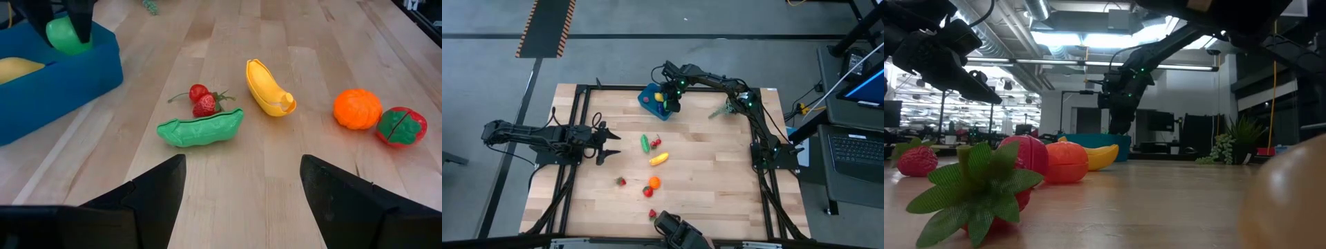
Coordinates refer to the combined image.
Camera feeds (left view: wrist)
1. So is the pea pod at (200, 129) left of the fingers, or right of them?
left
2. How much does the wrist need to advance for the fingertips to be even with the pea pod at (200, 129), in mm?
117
